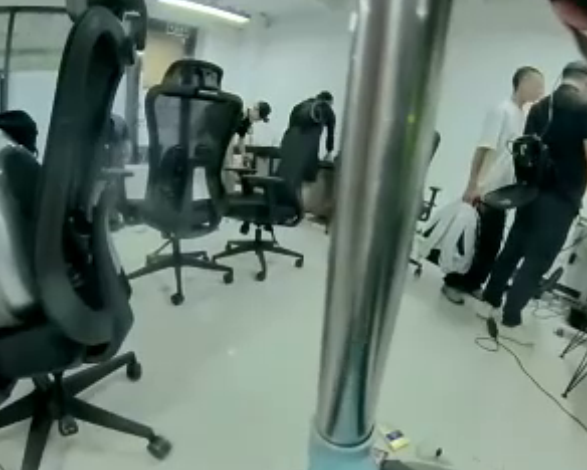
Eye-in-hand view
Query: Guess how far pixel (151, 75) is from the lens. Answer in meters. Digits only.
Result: 4.06
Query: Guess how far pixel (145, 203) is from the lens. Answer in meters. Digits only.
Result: 1.45
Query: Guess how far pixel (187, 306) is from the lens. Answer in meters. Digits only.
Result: 1.52
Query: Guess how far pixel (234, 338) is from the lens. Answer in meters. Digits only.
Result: 1.27
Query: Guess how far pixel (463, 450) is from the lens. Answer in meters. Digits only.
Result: 0.70
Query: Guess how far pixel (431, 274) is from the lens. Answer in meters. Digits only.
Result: 2.31
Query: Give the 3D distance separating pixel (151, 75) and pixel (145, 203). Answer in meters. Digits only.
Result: 3.56
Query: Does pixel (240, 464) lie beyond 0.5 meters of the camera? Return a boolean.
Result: true
